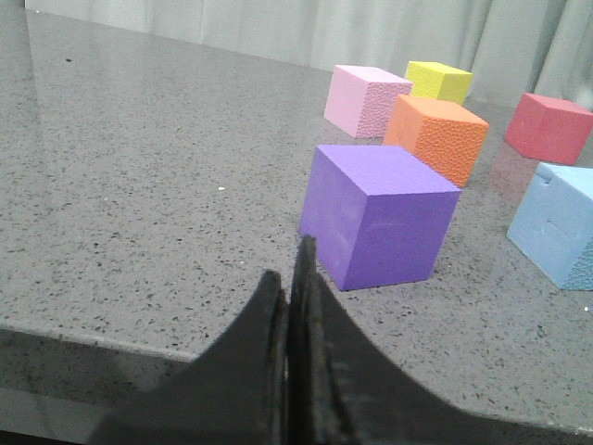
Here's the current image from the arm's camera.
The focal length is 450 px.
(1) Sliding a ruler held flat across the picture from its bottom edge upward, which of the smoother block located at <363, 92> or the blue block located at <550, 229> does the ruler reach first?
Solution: the blue block
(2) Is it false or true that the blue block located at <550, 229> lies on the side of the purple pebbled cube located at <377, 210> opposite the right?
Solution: false
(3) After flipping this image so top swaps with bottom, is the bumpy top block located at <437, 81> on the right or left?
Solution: right
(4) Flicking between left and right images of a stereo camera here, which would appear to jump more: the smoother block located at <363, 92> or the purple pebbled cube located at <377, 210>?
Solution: the purple pebbled cube
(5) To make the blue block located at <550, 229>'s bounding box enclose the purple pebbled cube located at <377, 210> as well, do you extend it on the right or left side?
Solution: left
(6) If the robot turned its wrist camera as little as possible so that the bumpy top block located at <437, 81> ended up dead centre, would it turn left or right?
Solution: right
